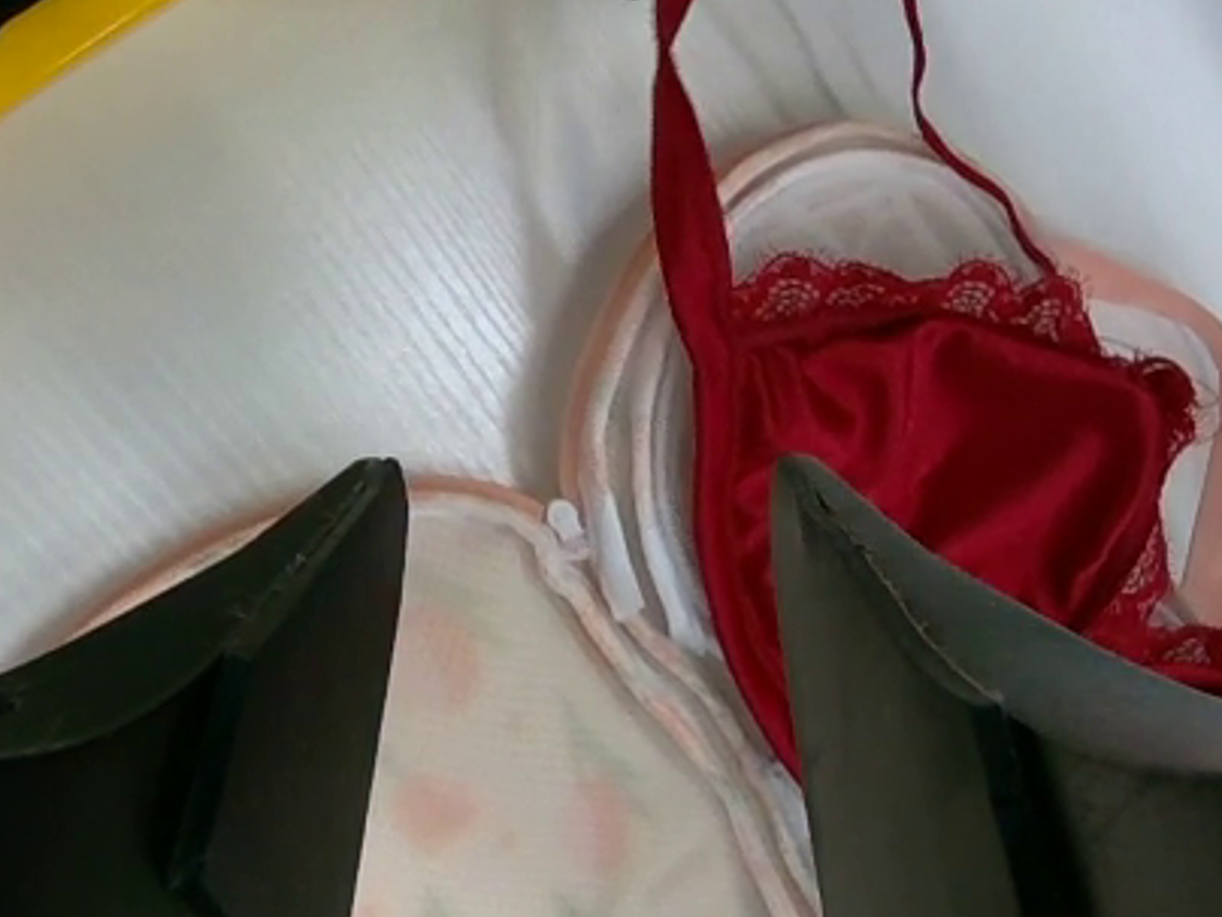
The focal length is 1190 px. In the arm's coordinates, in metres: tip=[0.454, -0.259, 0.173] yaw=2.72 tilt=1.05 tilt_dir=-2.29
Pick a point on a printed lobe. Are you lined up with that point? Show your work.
Printed lobe: pixel (561, 882)
Where the gripper would land if lowered straight down: (311, 480)
Gap right in the image ~ 0.069 m
Gap up in the image ~ -0.105 m
Image right, in the arm's axes = (cos(yaw), sin(yaw)) = (cos(2.72), sin(2.72)) = (-0.912, 0.409)
Image up, in the arm's axes = (-sin(yaw), cos(yaw)) = (-0.409, -0.912)
Move = gap right * image right + gap up * image up = 0.069 * (-0.912, 0.409) + (-0.105) * (-0.409, -0.912) = (-0.020, 0.124) m
Goal = tip + move = (0.454, -0.259) + (-0.020, 0.124) = (0.434, -0.135) m
Length of the move = sqrt((-0.020)**2 + 0.124**2) = 0.126 m
Lined up (within 0.02 m)? 0.126 >= 0.02, so no
